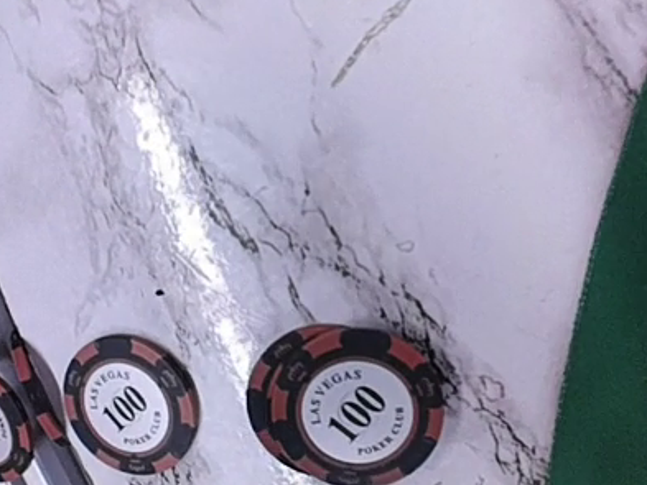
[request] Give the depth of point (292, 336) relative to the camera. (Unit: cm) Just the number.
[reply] 13.3
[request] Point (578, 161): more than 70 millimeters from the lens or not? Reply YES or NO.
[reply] YES
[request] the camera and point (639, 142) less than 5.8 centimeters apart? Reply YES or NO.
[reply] NO
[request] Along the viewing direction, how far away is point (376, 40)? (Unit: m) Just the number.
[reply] 0.127
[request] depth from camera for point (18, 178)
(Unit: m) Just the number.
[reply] 0.142
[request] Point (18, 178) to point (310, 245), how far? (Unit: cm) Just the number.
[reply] 8.4
